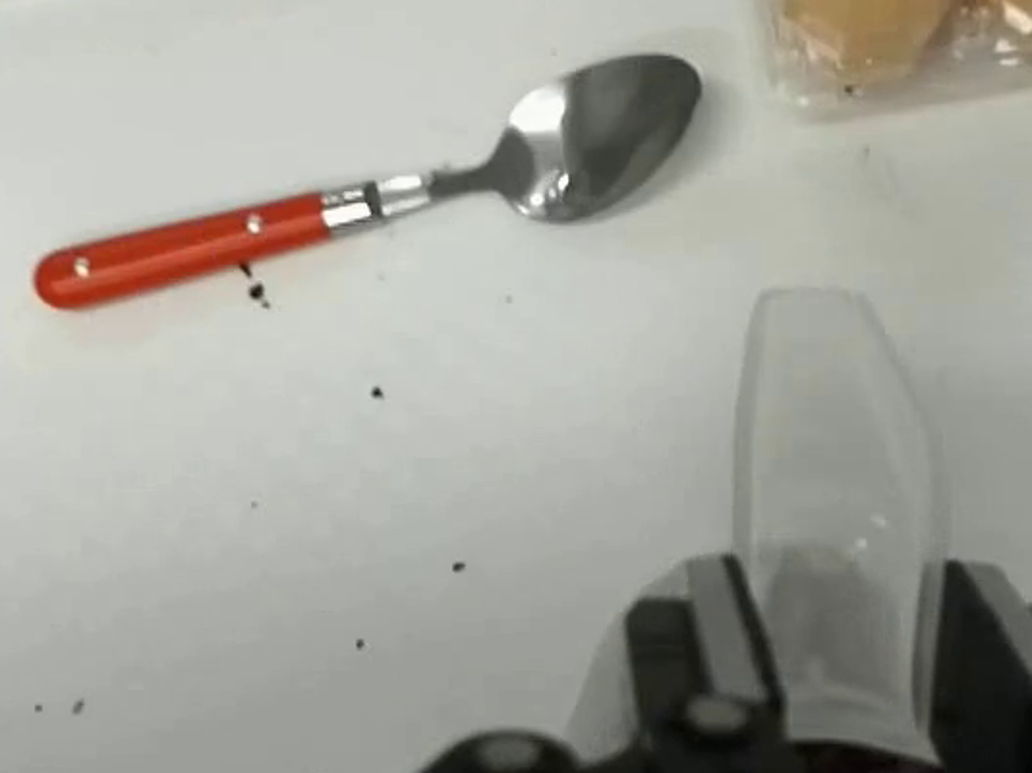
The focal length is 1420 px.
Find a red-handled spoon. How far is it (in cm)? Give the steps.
Location: (285, 221)
Edge pixels: (162, 289), (697, 104)
Size in pixels = √((697 − 162)² + (289 − 104)²) = 566 px
Real size ≈ 15.7 cm
Distance = focal length × real size ÷ size in pixels = 1420 × 15.7 ÷ 566 = 39.4 cm
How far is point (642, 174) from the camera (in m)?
0.381
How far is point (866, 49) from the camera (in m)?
0.355
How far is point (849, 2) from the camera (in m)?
0.340
